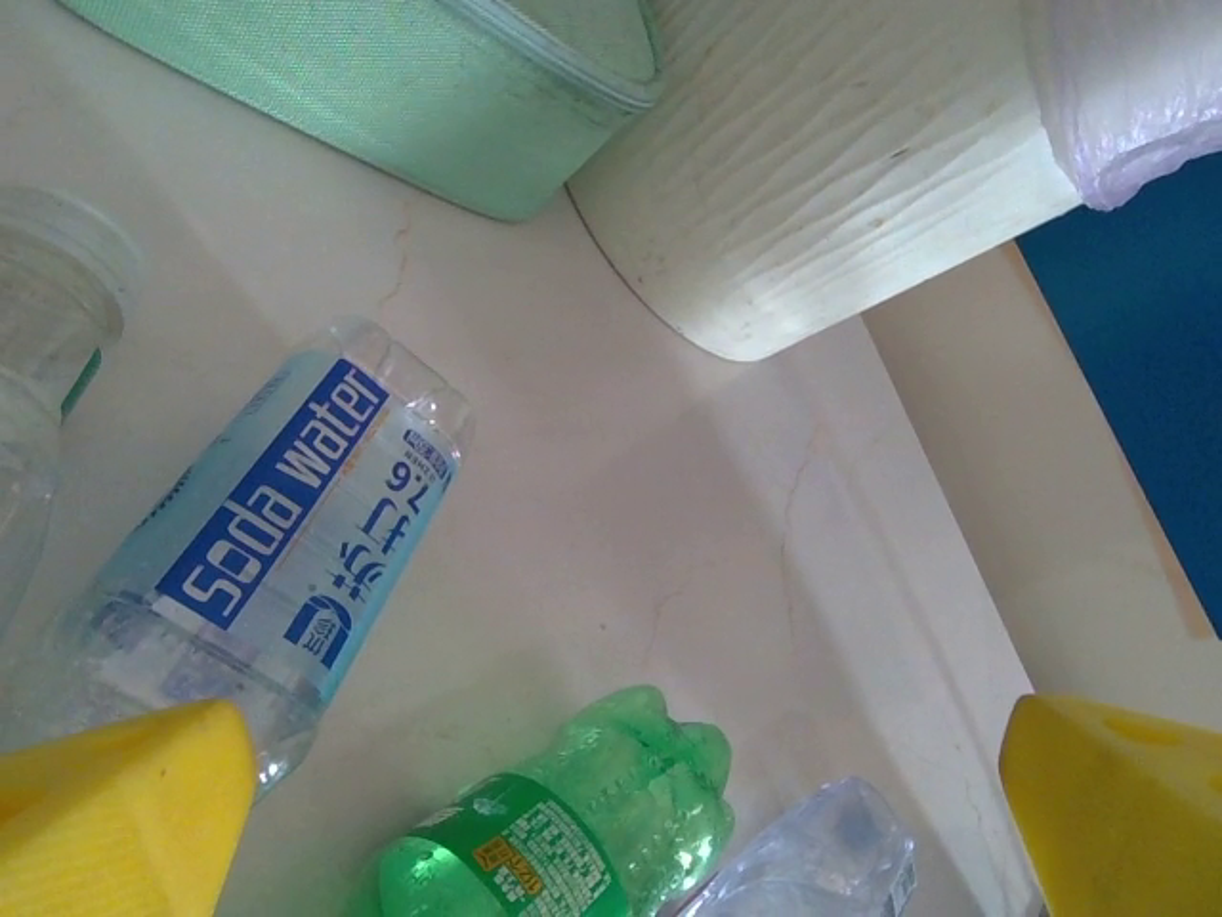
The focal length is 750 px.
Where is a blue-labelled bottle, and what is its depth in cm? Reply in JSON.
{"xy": [243, 593], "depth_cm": 15.5}
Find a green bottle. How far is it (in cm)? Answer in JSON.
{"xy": [608, 822], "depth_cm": 19.7}
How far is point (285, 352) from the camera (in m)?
0.25
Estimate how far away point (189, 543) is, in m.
0.15
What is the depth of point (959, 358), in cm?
68.0
